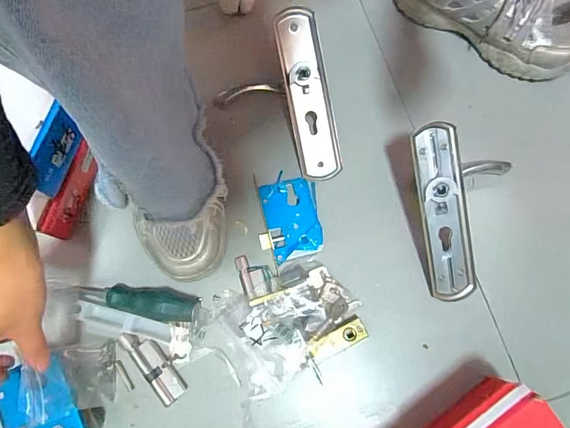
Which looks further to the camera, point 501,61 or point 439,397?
point 501,61

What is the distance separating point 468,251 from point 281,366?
0.786 ft

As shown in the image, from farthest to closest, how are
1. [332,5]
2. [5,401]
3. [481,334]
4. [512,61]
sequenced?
[332,5] > [512,61] > [481,334] > [5,401]

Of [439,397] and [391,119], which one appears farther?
[391,119]

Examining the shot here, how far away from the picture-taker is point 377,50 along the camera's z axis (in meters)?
0.507

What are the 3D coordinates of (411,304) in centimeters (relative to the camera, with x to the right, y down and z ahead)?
(14.2, 10.1, 43.3)

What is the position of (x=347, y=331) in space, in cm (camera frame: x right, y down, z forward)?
(6.7, 12.6, 41.6)

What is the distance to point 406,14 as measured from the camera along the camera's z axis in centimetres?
52.8

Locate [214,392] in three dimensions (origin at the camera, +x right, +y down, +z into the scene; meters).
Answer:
(-0.077, 0.193, 0.419)

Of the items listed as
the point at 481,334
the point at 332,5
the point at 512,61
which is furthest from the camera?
the point at 332,5

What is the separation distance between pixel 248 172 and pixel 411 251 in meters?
0.216

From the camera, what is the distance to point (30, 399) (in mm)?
338

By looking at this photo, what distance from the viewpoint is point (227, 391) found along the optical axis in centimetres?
41.7

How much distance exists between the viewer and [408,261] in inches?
17.46

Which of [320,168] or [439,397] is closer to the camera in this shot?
[439,397]

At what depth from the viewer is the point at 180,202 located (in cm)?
29.7

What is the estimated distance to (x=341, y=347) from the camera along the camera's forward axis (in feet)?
1.349

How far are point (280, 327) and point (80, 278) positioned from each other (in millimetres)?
234

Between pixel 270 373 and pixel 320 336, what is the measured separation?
0.065 metres

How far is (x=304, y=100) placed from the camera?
0.461 m

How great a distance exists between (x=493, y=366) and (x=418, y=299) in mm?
101

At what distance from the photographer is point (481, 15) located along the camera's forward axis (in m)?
0.468

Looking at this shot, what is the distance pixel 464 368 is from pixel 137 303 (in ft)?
1.167
